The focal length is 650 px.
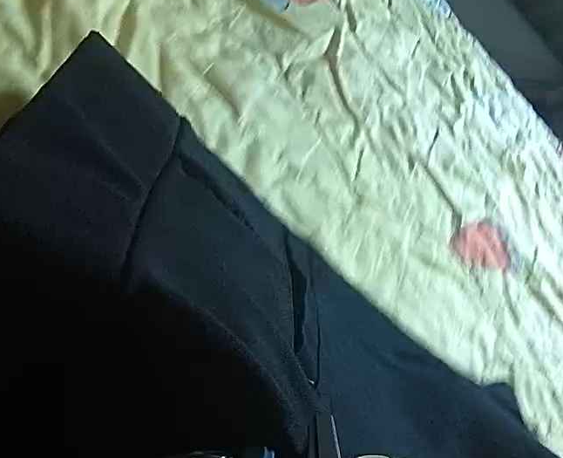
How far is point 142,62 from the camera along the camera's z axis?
0.28m

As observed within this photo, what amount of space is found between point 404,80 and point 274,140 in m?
0.22

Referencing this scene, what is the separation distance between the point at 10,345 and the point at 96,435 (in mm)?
32

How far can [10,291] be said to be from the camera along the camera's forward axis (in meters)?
0.16

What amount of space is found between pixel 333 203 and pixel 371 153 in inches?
2.88

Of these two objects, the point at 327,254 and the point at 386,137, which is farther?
the point at 386,137

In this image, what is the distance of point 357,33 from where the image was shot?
0.48 meters

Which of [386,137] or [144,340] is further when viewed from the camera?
[386,137]

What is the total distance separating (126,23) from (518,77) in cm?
135.4

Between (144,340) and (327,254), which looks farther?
(327,254)

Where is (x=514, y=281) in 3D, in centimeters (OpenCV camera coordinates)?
(17.5, 3.8, 46.4)

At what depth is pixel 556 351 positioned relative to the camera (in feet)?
1.52

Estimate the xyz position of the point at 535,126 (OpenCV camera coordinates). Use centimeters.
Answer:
(31.6, -13.2, 76.4)

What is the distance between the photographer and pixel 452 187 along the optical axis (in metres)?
0.47

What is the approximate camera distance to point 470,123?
0.57 metres

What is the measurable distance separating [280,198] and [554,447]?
0.25 meters

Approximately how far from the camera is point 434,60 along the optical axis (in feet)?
1.92

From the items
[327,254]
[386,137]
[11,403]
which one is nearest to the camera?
[11,403]

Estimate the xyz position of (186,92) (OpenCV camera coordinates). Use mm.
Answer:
(-45, -64, 298)

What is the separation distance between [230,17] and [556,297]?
13.63 inches

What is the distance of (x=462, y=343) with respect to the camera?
14.43 inches

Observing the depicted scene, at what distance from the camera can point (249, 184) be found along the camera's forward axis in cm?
29.7

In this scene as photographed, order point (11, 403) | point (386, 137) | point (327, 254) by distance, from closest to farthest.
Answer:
point (11, 403) < point (327, 254) < point (386, 137)
